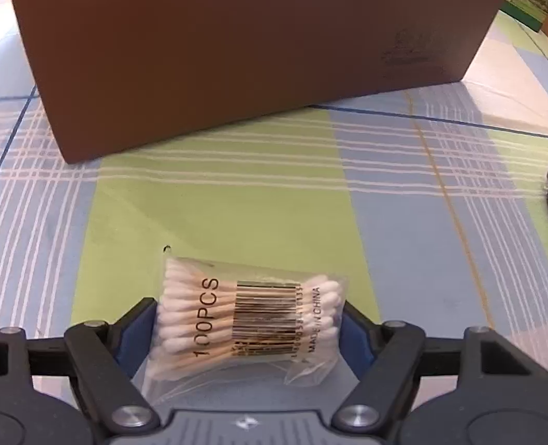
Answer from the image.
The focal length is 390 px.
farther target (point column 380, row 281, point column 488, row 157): point column 488, row 157
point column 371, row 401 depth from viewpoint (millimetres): 67
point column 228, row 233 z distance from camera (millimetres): 198
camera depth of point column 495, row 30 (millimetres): 425
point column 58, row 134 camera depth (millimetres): 181
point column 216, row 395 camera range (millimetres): 148
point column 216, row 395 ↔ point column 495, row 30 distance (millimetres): 550
